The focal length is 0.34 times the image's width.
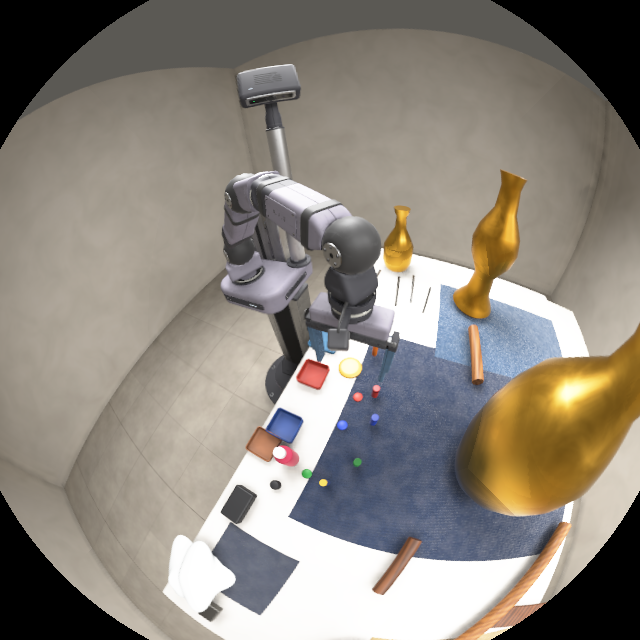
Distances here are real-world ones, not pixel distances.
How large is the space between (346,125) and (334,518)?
2.854 metres

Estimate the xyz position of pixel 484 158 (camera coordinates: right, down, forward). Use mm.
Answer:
(1595, -1566, 1268)

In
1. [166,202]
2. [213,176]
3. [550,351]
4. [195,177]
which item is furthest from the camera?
[213,176]

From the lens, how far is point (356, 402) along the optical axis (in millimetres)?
621

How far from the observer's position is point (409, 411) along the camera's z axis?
57.6 cm

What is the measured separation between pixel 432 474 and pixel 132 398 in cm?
230.3

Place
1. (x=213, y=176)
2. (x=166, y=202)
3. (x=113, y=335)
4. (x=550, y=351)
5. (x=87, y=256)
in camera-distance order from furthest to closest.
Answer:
(x=213, y=176), (x=166, y=202), (x=113, y=335), (x=87, y=256), (x=550, y=351)

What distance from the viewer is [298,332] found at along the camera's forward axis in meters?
1.095

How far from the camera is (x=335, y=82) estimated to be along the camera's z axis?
1.273m

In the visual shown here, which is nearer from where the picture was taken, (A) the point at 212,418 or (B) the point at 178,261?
(A) the point at 212,418

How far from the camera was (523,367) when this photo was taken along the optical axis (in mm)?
581

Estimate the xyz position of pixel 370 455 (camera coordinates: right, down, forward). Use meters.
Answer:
(0.138, 0.369, 0.506)

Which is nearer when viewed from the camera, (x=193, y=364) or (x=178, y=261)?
(x=193, y=364)

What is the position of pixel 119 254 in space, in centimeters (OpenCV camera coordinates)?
(-180.5, -59.0, 131.5)

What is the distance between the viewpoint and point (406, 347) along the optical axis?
2.400 ft

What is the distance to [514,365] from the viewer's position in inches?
23.51

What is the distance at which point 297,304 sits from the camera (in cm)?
93.4

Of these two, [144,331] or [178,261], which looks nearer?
[144,331]

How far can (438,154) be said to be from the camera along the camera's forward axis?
1.495 m

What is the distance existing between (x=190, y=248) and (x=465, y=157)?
3056 millimetres

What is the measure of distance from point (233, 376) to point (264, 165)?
263.5 centimetres

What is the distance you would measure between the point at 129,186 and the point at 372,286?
2284 mm

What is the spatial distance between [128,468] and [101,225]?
6.620ft
